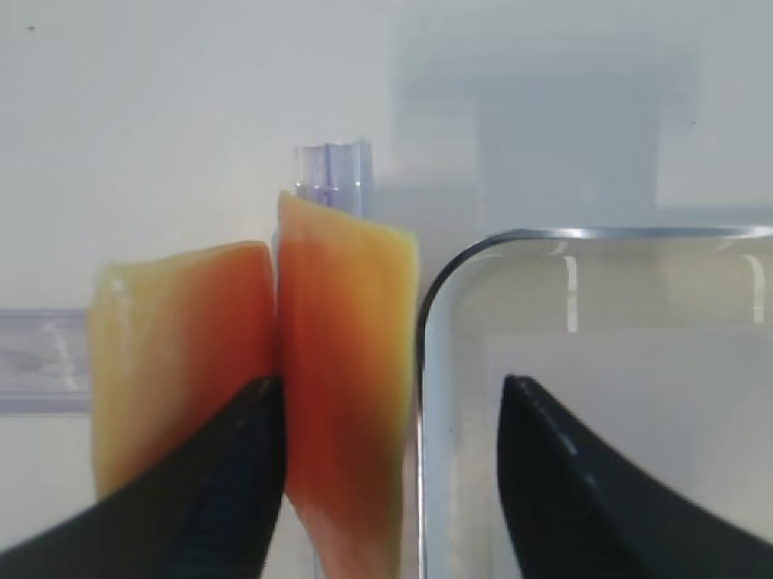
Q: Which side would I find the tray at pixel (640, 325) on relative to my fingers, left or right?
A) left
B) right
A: B
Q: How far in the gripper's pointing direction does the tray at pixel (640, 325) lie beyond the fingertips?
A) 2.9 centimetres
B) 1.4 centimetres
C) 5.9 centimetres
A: C
